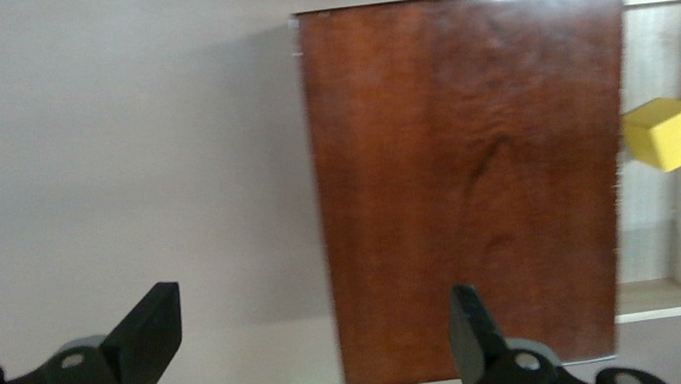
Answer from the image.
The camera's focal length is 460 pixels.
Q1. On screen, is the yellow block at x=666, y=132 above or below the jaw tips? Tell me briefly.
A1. The yellow block at x=666, y=132 appears above the jaw tips in the frame.

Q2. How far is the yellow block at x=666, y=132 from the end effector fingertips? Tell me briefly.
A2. 38.9 cm from the fingertips.

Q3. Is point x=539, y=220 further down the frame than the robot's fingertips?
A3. No.

